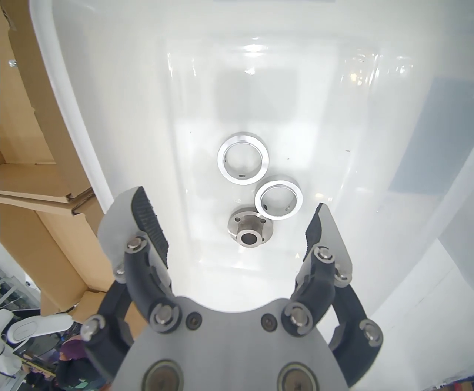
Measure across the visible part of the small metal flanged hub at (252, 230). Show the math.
Actual size ~ 5.6 cm
Edge pixels: (231, 214), (267, 241)
Apparent size = sqrt((267 - 231)**2 + (241 - 214)**2) = 45 px
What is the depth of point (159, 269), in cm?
7.8
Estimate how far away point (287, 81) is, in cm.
14.0
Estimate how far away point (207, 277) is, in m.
0.298
